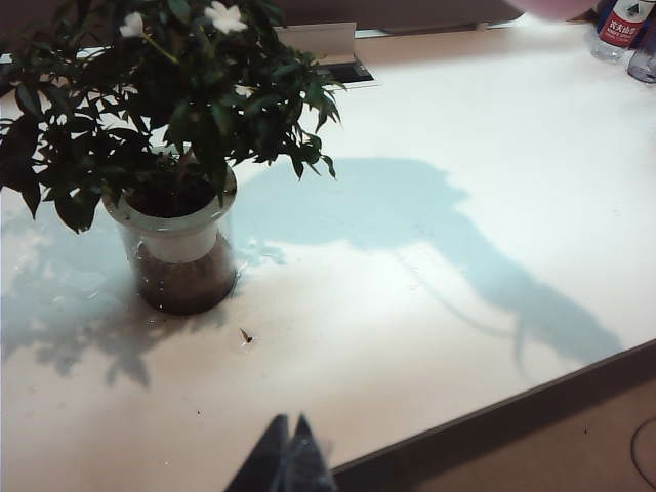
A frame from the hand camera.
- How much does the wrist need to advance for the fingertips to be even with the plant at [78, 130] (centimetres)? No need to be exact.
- 25 centimetres.
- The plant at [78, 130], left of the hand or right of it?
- Left.
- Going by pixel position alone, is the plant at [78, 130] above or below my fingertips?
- Above.
